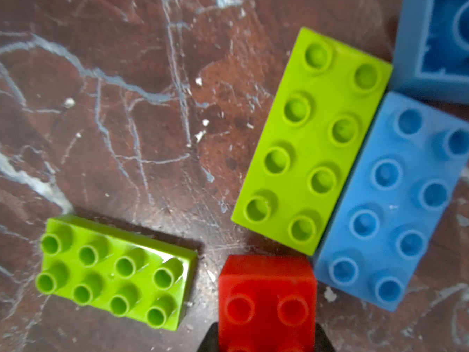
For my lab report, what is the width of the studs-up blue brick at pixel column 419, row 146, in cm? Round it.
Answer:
I'd put it at 3 centimeters.
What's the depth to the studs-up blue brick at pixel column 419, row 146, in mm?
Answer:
Looks like 76 millimeters.
